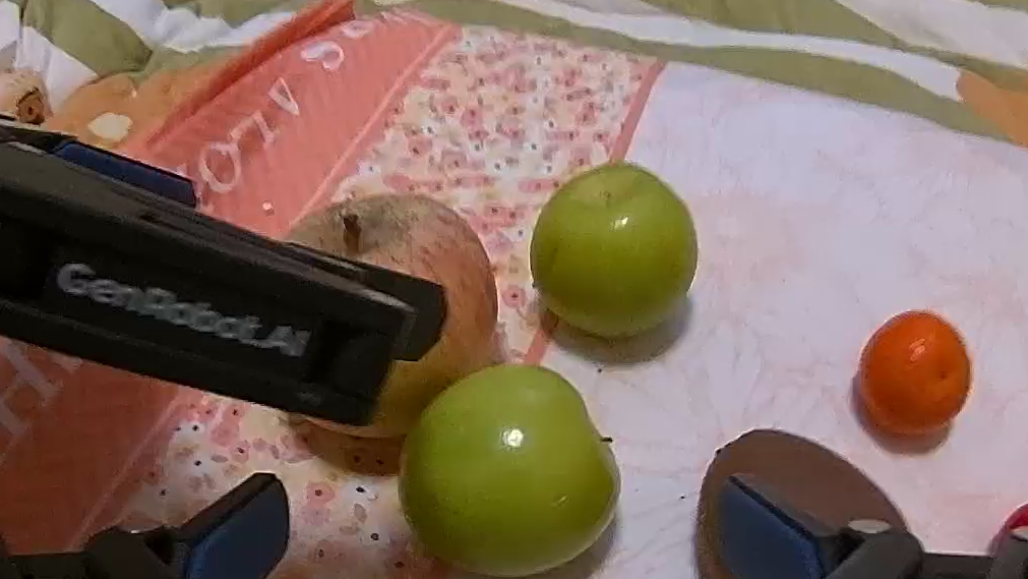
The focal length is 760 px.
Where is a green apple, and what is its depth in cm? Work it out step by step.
Location: (511, 484)
Endpoints: (409, 523), (596, 429)
Span in pixels = √((596 - 409)² + (523 - 429)²) = 209 px
Real span ≈ 5.2 cm
Distance = focal length · real span / span in pixels = 760 · 5.2 / 209 = 18.9 cm
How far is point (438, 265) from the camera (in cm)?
19.9
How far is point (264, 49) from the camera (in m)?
0.342
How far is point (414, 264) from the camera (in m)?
0.196
